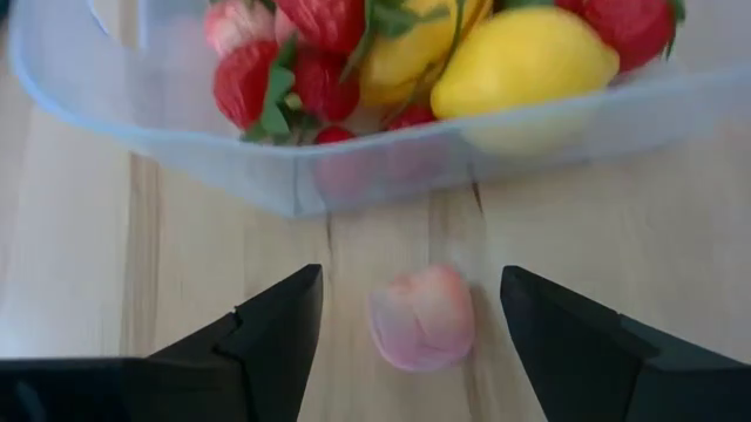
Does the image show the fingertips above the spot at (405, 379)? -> yes
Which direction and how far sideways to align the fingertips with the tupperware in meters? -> left by 0.116 m
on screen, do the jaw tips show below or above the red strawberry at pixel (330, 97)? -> below
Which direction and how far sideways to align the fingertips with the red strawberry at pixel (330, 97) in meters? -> left by 0.025 m
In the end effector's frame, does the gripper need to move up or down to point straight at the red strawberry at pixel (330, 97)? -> up
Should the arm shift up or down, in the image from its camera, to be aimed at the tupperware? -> up
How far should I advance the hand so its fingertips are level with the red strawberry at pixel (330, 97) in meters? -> 0.024 m
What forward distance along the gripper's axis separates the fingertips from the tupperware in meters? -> 0.070 m
